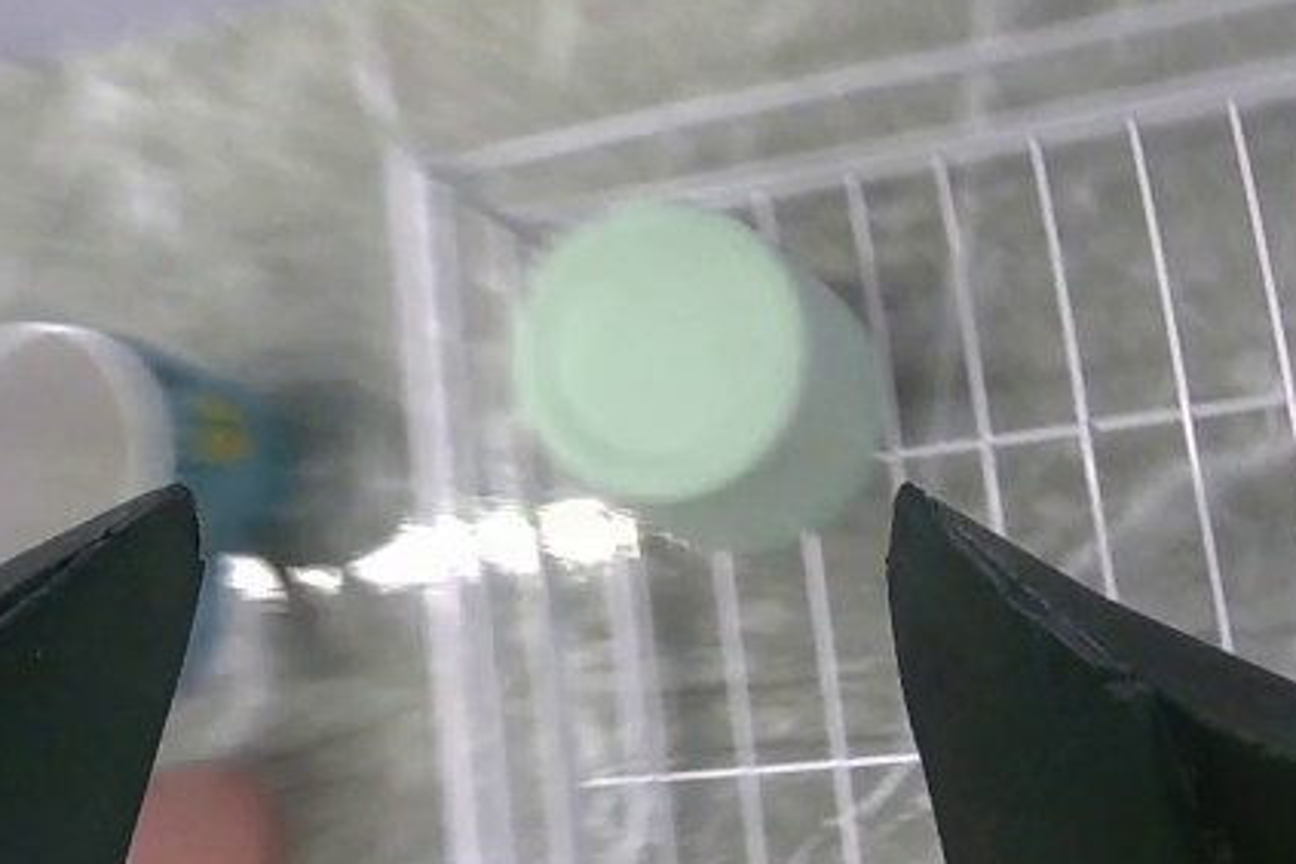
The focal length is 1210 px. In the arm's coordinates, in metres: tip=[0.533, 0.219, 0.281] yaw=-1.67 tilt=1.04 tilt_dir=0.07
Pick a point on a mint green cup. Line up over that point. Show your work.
Mint green cup: pixel (700, 381)
Where the gripper would land: (704, 532)
Gap right in the picture ≈ 0.005 m
Gap up in the picture ≈ 0.029 m
Picture right, in the arm's axes = (cos(yaw), sin(yaw)) = (cos(-1.67), sin(-1.67)) = (-0.099, -0.995)
Picture up, in the arm's axes = (-sin(yaw), cos(yaw)) = (0.995, -0.099)
Move = gap right × picture right + gap up × picture up = 0.005 × (-0.099, -0.995) + 0.029 × (0.995, -0.099) = (0.028, -0.008) m
Target = tip + move = (0.533, 0.219) + (0.028, -0.008) = (0.561, 0.211) m
Distance to move = √(0.028² + (-0.008)²) = 0.029 m
Lined up to begin with (within 0.02 m)? 0.029 ≥ 0.02, so no
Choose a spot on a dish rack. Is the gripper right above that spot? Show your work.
Dish rack: pixel (1184, 265)
Where the gripper would land: (704, 532)
Gap right in the picture ≈ 0.125 m
Gap up in the picture ≈ 0.084 m
Picture right, in the arm's axes = (cos(yaw), sin(yaw)) = (cos(-1.67), sin(-1.67)) = (-0.099, -0.995)
Picture up, in the arm's axes = (-sin(yaw), cos(yaw)) = (0.995, -0.099)
Move = gap right × picture right + gap up × picture up = 0.125 × (-0.099, -0.995) + 0.084 × (0.995, -0.099) = (0.071, -0.133) m
Target = tip + move = (0.533, 0.219) + (0.071, -0.133) = (0.604, 0.086) m
Distance to move = √(0.071² + (-0.133)²) = 0.151 m
Lined up (within 0.02 m)? 0.151 ≥ 0.02, so no
